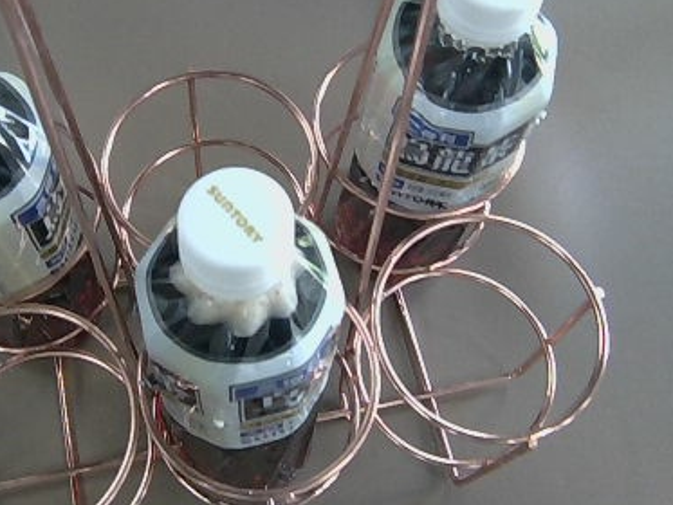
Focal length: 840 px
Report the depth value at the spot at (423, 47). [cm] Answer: 20.3 centimeters.
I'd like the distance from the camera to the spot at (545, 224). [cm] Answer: 46.6 centimeters.
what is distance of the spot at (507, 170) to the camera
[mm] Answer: 328 millimeters.
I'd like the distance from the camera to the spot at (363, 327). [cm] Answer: 31.3 centimeters.
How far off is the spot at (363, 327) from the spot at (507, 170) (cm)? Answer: 8.2 centimeters.
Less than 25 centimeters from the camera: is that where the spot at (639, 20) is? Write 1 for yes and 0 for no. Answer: 0
